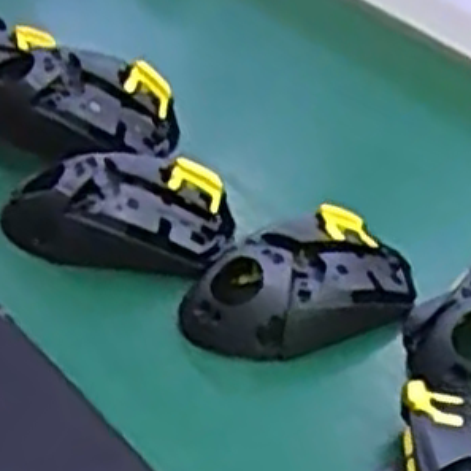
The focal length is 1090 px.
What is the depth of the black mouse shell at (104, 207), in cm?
55.3
